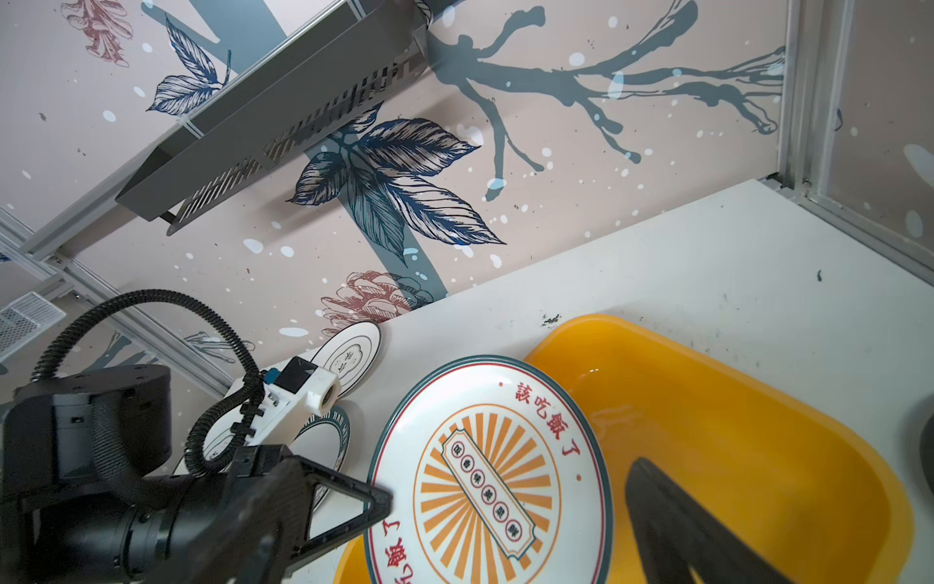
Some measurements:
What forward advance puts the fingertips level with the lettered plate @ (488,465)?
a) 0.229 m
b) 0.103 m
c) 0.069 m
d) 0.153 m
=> b
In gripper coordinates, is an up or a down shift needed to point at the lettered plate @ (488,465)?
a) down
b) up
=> a
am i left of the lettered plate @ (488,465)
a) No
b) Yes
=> b
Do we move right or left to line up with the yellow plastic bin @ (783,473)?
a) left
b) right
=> b
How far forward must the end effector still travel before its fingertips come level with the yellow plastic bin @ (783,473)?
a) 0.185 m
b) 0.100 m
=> b
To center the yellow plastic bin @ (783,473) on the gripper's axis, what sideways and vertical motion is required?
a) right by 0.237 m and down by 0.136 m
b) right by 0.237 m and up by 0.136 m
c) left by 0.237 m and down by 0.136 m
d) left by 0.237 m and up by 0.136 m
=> a
